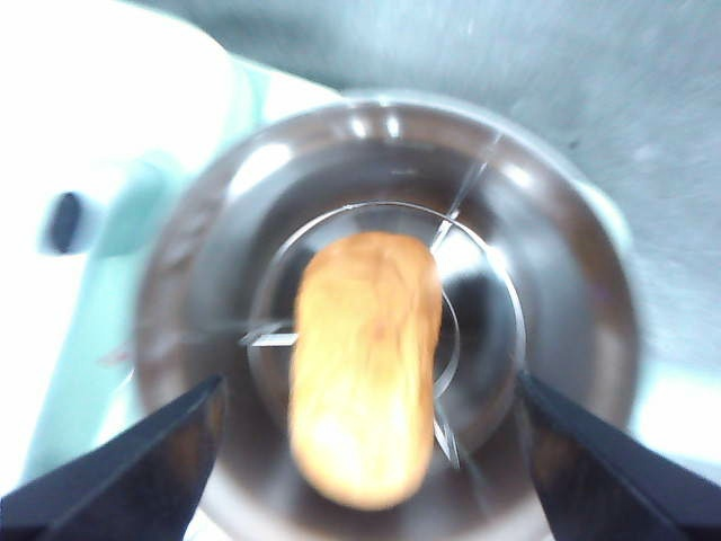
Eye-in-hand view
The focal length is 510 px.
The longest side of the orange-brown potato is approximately 9.6 centimetres.
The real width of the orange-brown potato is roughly 4.8 centimetres.
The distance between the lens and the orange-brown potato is 16.1 centimetres.
